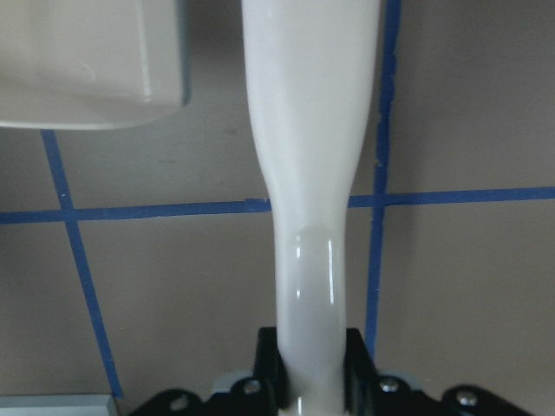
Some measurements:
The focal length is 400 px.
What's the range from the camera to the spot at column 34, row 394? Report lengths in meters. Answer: 0.391
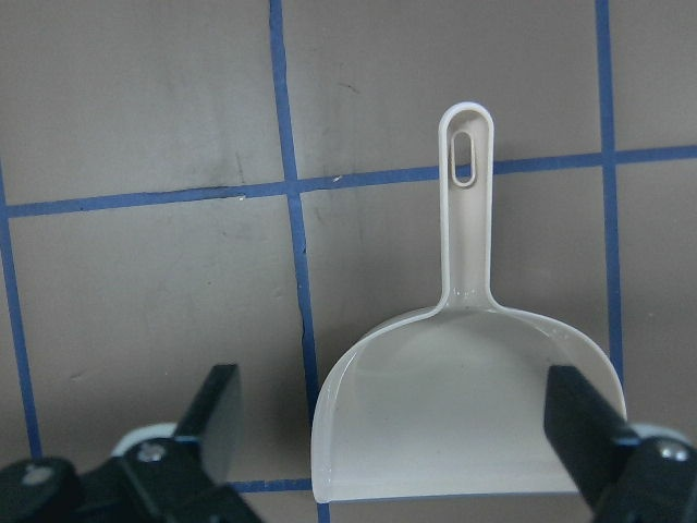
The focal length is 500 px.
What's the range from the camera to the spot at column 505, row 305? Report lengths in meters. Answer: 0.385
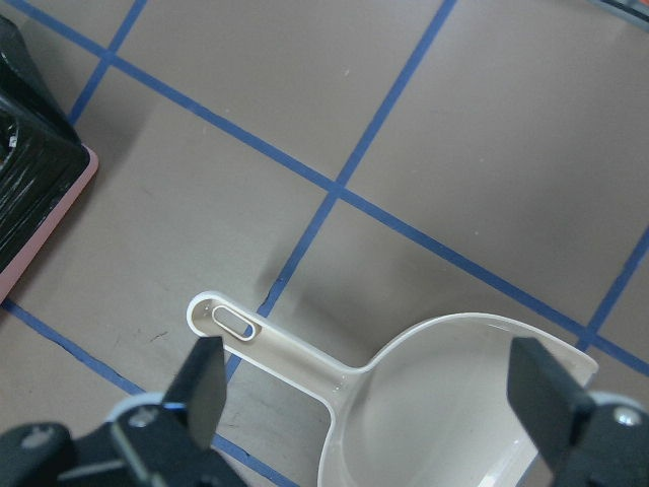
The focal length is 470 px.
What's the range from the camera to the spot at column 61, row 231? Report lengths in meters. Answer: 0.421
